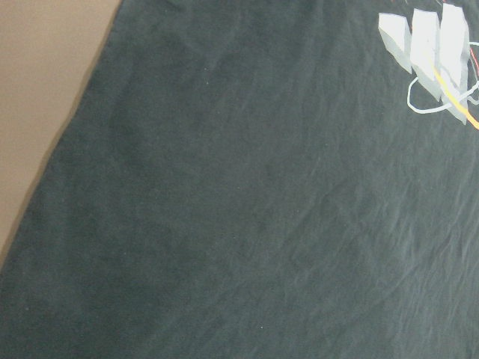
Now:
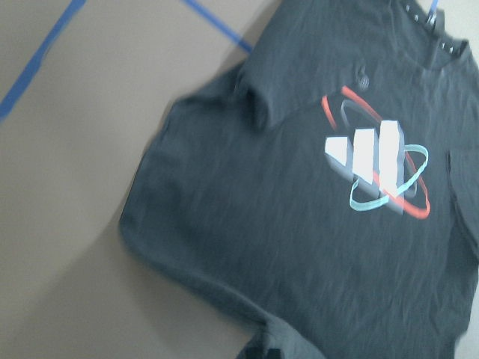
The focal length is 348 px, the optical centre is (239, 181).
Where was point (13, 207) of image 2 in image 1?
out of view
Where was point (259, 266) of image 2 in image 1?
[296, 176]
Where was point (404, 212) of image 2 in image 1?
[467, 121]
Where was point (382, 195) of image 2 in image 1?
[444, 97]
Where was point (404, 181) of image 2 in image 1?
[468, 85]
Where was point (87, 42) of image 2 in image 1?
out of view
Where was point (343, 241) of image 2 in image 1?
[399, 152]
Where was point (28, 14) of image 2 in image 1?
out of view
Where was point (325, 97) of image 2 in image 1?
out of view
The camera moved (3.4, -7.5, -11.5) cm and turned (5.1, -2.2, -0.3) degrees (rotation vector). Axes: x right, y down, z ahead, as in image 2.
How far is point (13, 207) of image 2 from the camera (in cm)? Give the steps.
In image 1: out of view, so can't triangulate
Depth by eye ≈ 29.8 cm
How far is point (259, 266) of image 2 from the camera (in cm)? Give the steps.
In image 1: (296, 176)
Lens distortion: small
Corrected for the turn = (296, 176) rotated by (-5.1, 2.2, 0.3) degrees = (310, 207)
Parallax in y = 207 − 266 = -59 px
Pixels from centre = 207 − 181 = 26 px
Depth = (focal length × move down − pixels from centre × move ahead) ÷ parallax = (348 × (-7.5) − 26 × (-11.5)) ÷ (-59) = (-2610 − (-299)) ÷ (-59) = -2311 ÷ (-59) = 39.2 cm
